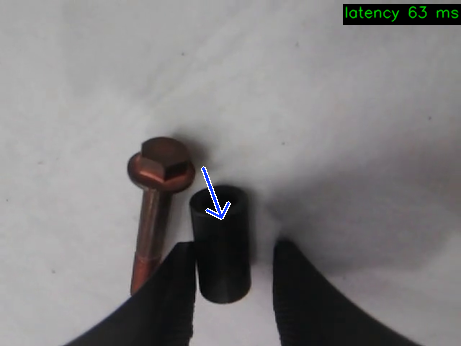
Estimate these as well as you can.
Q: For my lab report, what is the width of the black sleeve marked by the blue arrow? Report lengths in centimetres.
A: 1.7 cm.
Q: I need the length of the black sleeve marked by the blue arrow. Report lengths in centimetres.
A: 3.8 cm.
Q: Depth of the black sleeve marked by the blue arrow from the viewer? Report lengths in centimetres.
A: 10.1 cm.
